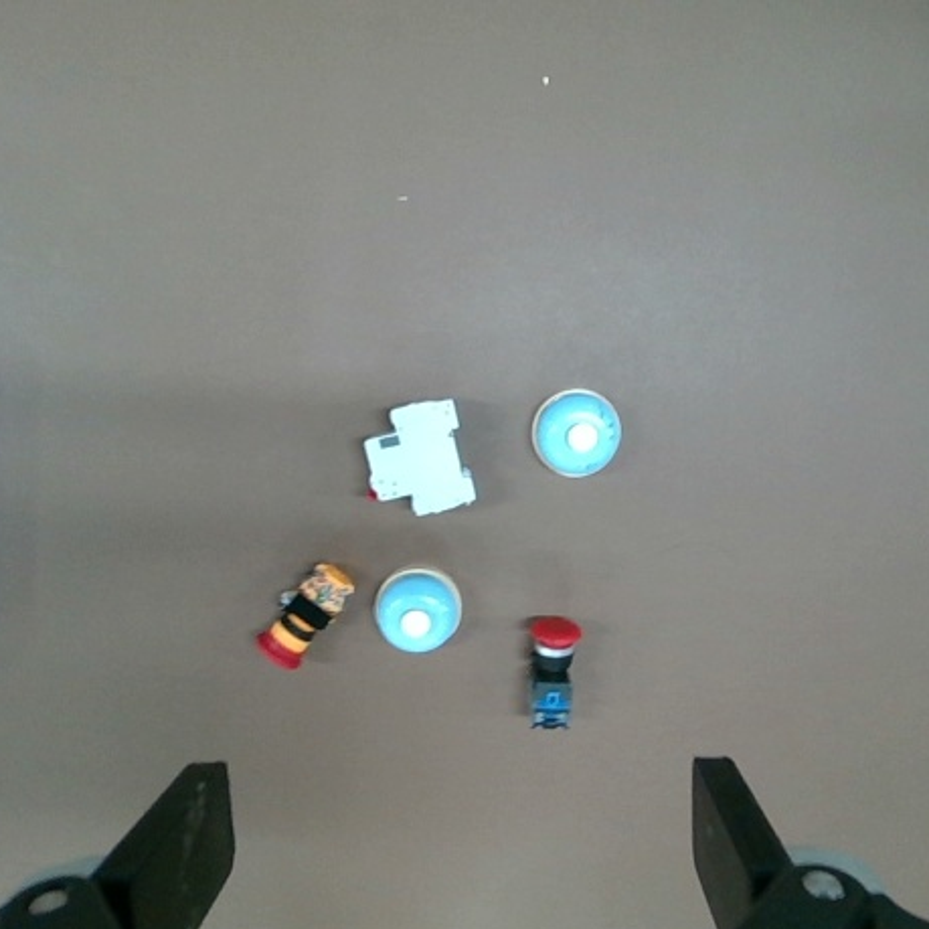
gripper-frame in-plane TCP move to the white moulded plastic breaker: Left: 0.053m, up: 0.035m
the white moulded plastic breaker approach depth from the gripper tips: 0.389m
